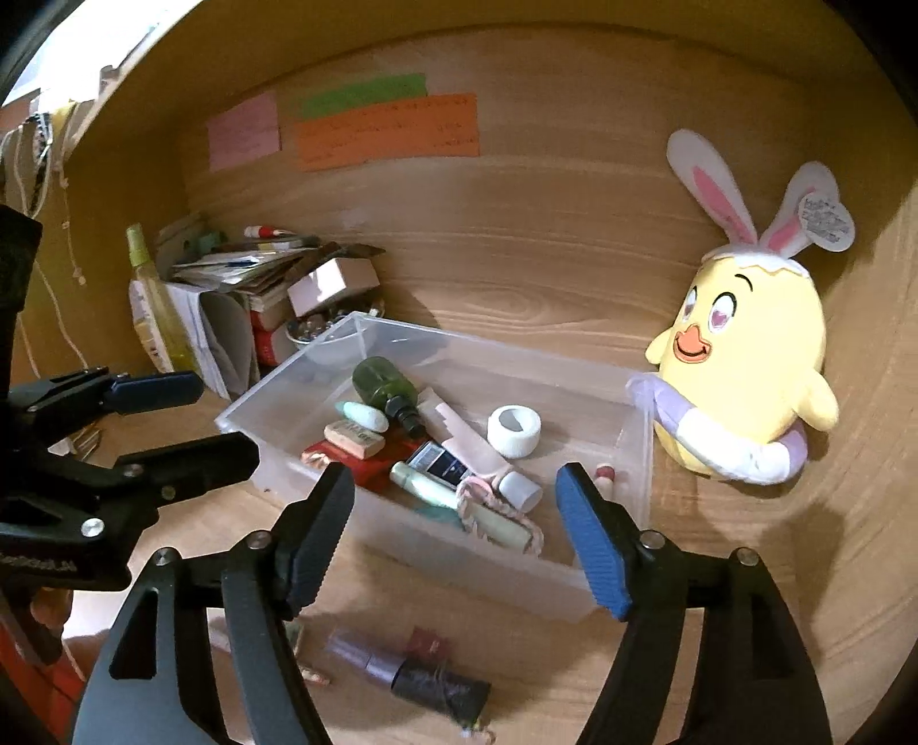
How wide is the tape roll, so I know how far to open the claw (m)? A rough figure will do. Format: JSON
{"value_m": 0.04}

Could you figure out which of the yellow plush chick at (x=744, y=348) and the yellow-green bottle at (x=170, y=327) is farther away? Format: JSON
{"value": "yellow-green bottle"}

